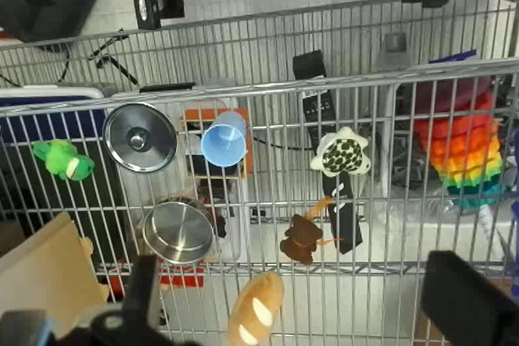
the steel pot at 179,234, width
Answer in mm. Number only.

91

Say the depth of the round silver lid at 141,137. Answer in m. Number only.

0.594

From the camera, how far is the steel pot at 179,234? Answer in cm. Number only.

64.4

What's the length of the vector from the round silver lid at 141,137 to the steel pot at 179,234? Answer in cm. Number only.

13.6

